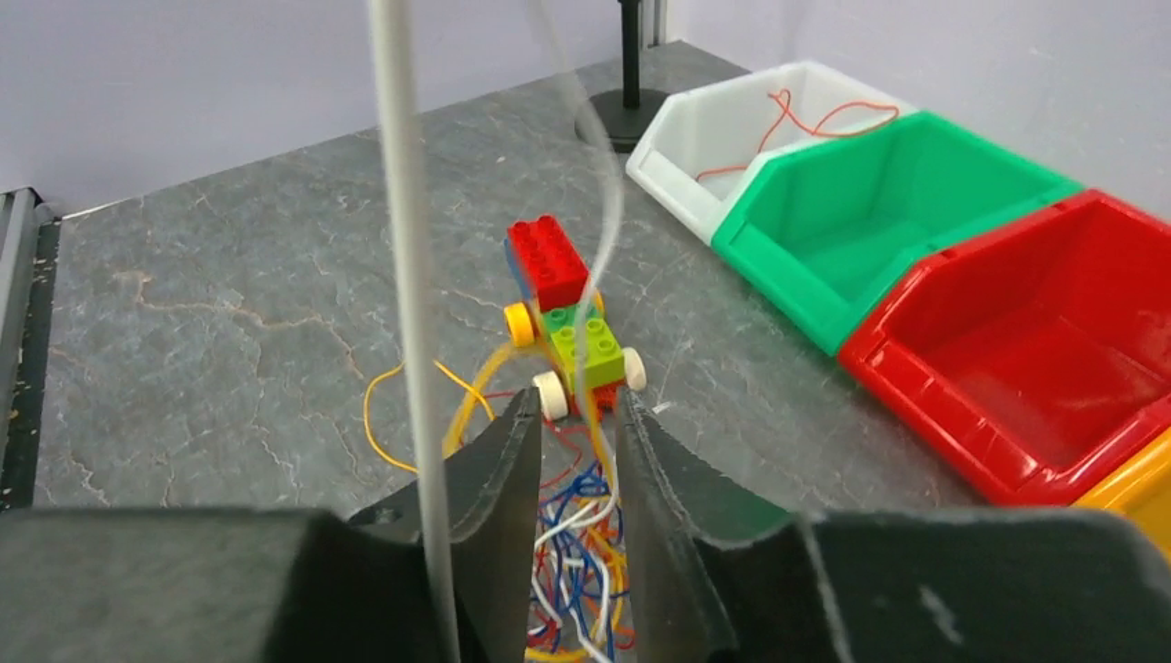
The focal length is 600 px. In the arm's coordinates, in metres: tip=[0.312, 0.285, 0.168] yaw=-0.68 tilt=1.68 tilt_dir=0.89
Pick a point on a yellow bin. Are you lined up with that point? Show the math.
Yellow bin: at (1133, 493)
Where the gripper would land if it went straight down: (586, 634)
Offset right in the picture ≈ 0.219 m
Offset up in the picture ≈ 0.028 m
Picture right, in the arm's axes = (cos(yaw), sin(yaw)) = (cos(-0.68), sin(-0.68)) = (0.778, -0.629)
Picture up, in the arm's axes = (-sin(yaw), cos(yaw)) = (0.629, 0.778)
Move = offset right * picture right + offset up * picture up = 0.219 * (0.778, -0.629) + 0.028 * (0.629, 0.778) = (0.188, -0.116) m
Target = tip + move = (0.312, 0.285) + (0.188, -0.116) = (0.500, 0.169) m
Length of the move = sqrt(0.188^2 + (-0.116)^2) = 0.221 m
Lined up (within 0.02 m)? 0.221 >= 0.02, so no
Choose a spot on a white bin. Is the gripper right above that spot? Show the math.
White bin: at (713, 120)
Where the gripper would land if it went straight down: (586, 634)
Offset right in the picture ≈ 0.108 m
Offset up in the picture ≈ 0.373 m
Picture right, in the arm's axes = (cos(yaw), sin(yaw)) = (cos(-0.68), sin(-0.68)) = (0.778, -0.629)
Picture up, in the arm's axes = (-sin(yaw), cos(yaw)) = (0.629, 0.778)
Move = offset right * picture right + offset up * picture up = 0.108 * (0.778, -0.629) + 0.373 * (0.629, 0.778) = (0.319, 0.222) m
Target = tip + move = (0.312, 0.285) + (0.319, 0.222) = (0.631, 0.507) m
Length of the move = sqrt(0.319^2 + 0.222^2) = 0.389 m
Lined up (within 0.02 m)? 0.389 >= 0.02, so no
